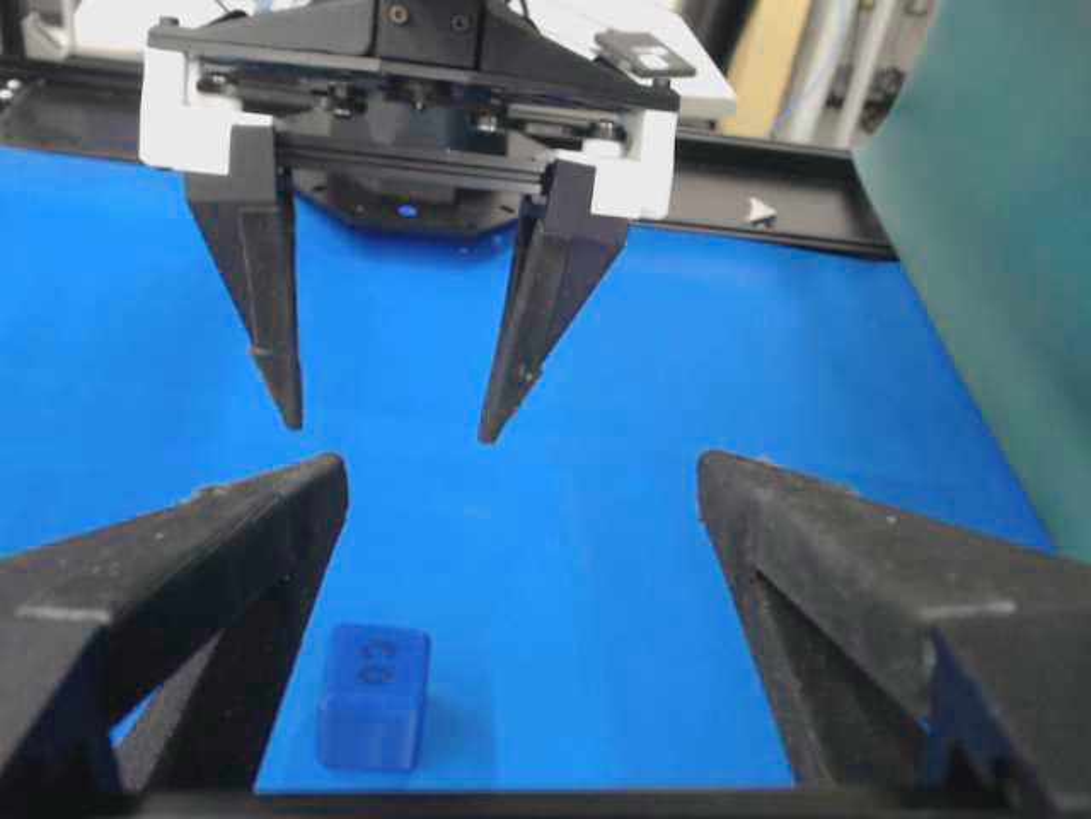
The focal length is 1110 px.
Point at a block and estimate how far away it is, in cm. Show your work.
Position in the image: (374, 693)
Endpoints: (366, 771), (379, 626)
Size in the image = √((379 − 366)² + (771 − 626)²) = 146 px
Physical size ≈ 5.3 cm
Distance = focal length × physical size ÷ size in the image = 1110 × 5.3 ÷ 146 = 40.3 cm
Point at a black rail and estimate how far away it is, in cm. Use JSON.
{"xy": [802, 169], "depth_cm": 94.4}
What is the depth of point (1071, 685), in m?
0.078
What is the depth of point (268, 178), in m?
0.249
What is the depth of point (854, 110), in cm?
269.3
